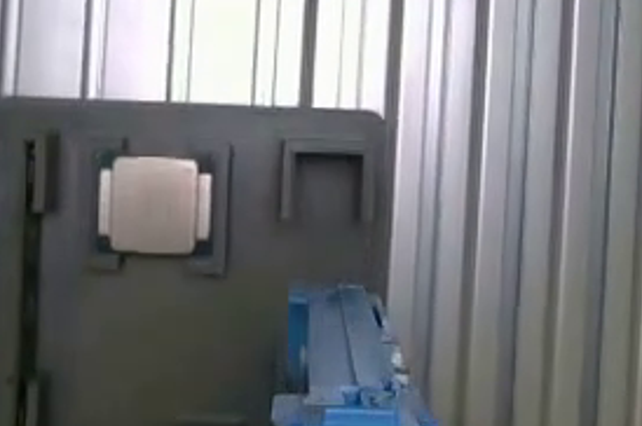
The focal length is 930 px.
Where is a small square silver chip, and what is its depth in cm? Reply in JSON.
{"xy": [155, 207], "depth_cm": 40.2}
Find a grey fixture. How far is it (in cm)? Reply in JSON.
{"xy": [148, 331], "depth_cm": 41.3}
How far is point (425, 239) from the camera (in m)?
0.427
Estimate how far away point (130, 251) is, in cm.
40.2
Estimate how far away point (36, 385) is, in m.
0.398
